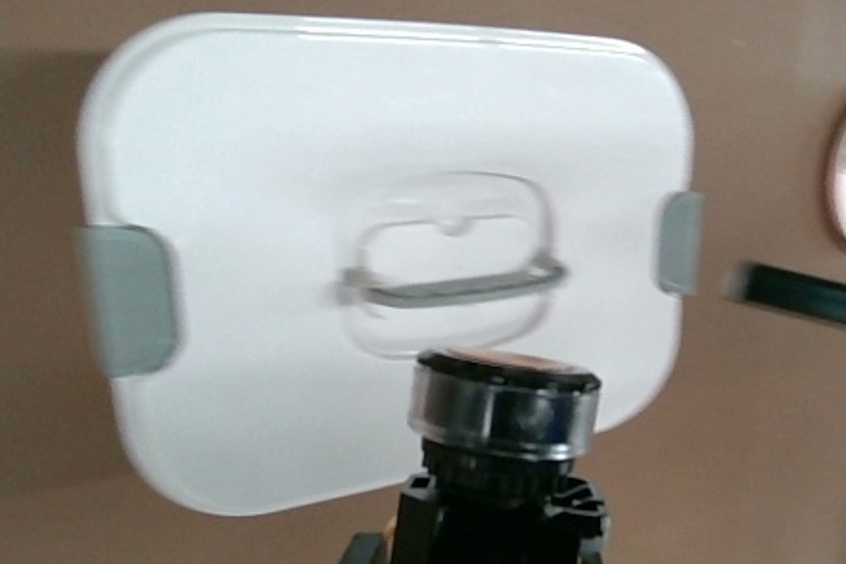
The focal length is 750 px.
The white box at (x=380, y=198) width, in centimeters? About 32 centimeters, judging by the image.
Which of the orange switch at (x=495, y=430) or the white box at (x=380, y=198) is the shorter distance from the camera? I'd say the orange switch.
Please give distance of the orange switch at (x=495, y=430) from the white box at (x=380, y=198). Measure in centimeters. Around 26 centimeters, point to point.
